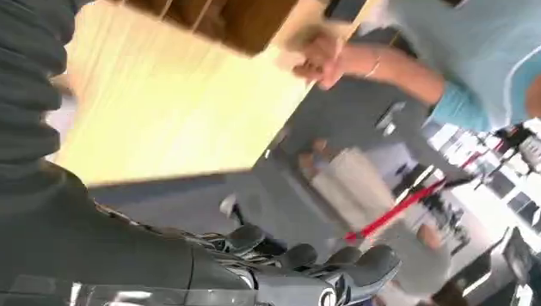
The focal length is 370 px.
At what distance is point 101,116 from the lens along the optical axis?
1.519 feet

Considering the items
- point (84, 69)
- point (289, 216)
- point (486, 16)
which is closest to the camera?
point (84, 69)

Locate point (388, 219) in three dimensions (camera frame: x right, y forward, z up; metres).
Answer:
(0.763, 2.334, -0.432)

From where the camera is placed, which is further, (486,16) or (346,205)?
(346,205)

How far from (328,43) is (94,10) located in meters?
0.349

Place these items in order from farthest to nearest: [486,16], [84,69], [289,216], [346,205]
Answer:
[346,205], [289,216], [486,16], [84,69]

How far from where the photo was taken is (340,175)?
9.193 ft

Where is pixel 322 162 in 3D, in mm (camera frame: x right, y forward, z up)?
(422, 2984, -81)

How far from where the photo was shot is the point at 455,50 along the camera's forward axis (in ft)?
2.721

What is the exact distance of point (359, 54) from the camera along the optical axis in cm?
68.8

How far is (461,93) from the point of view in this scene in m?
0.826

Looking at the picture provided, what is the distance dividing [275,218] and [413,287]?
1262 millimetres

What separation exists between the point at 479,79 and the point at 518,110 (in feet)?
0.370

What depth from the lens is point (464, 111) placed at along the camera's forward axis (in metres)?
0.832

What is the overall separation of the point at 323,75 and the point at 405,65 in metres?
0.270

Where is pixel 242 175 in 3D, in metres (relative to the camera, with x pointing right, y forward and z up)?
(-0.128, 1.766, -0.108)

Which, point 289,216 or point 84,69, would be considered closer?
point 84,69

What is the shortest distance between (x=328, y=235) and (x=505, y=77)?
1021mm

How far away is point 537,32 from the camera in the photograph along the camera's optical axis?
71.8 centimetres

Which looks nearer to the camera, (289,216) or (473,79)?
(473,79)

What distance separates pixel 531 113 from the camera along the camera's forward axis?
30.88 inches

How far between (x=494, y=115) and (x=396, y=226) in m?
1.764

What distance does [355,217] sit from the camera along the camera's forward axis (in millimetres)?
2686
